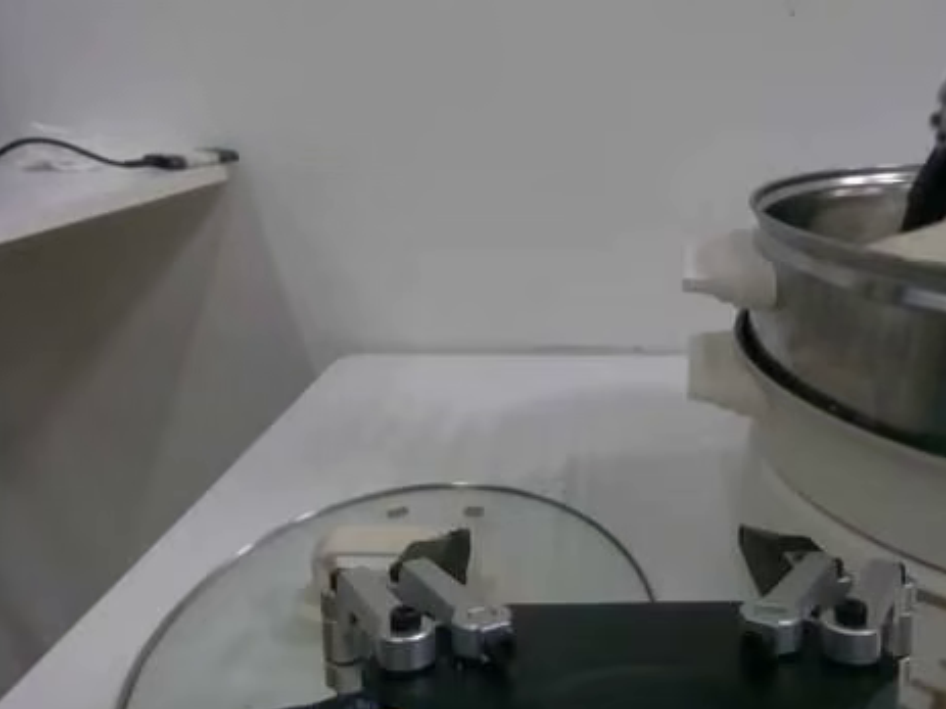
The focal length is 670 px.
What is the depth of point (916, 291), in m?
0.24
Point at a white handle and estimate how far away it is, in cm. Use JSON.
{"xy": [726, 266], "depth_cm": 33.3}
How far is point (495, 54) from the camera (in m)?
0.62
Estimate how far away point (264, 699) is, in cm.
34.3
